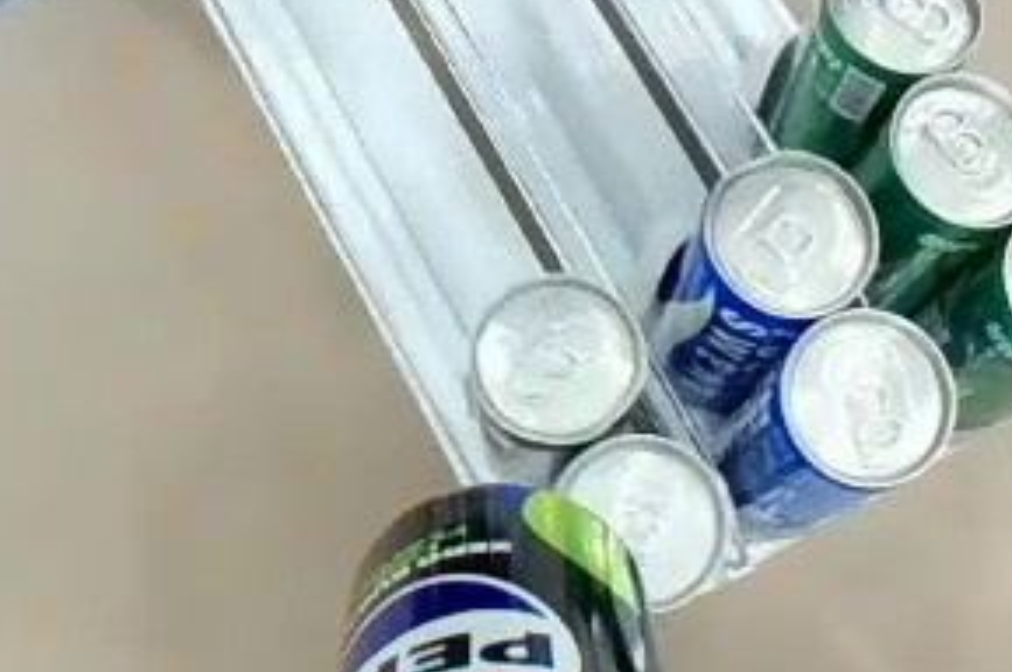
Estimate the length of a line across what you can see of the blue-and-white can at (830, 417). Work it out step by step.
True size ≈ 4.7 cm
Edges: (795, 346), (870, 496)
Apparent size = √((870 − 795)² + (496 − 346)²) = 168 px
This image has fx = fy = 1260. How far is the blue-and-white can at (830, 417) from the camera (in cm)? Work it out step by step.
Distance = focal length × true size / apparent size = 1260 × 4.7 / 168 = 35.2 cm
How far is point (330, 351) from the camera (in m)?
0.494
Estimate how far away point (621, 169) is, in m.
0.498
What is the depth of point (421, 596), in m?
0.161
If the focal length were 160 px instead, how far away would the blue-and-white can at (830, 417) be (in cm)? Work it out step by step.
Distance = focal length × true size / apparent size = 160 × 4.7 / 168 = 4.5 cm
